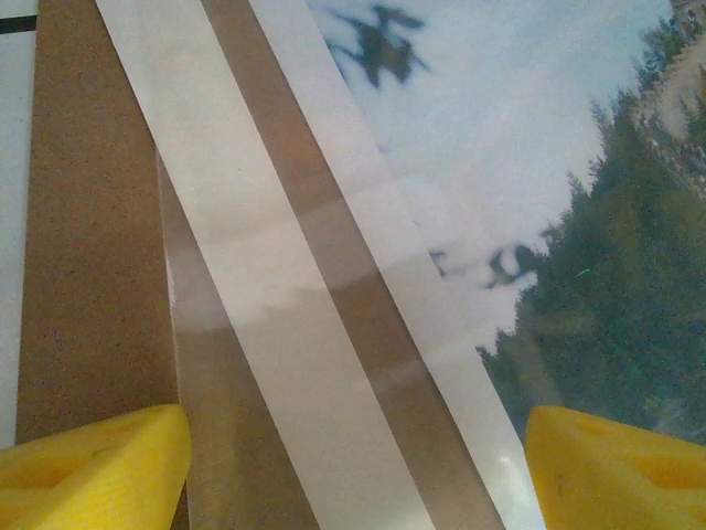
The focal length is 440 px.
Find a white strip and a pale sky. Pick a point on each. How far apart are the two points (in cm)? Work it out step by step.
White strip: at (327, 414), depth ≈ 10.6 cm
Pale sky: at (481, 137), depth ≈ 13.6 cm
Difference across the image ≈ 8.9 cm
Depth difference = 13.6 - 10.6 = 3.0 cm
Distance = sqrt(difference across the image^2 + depth difference^2) = sqrt(8.9^2 + 3.0^2) = 9.4 cm
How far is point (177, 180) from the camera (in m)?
0.11
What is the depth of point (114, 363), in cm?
9.5
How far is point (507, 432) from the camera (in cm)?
11.9
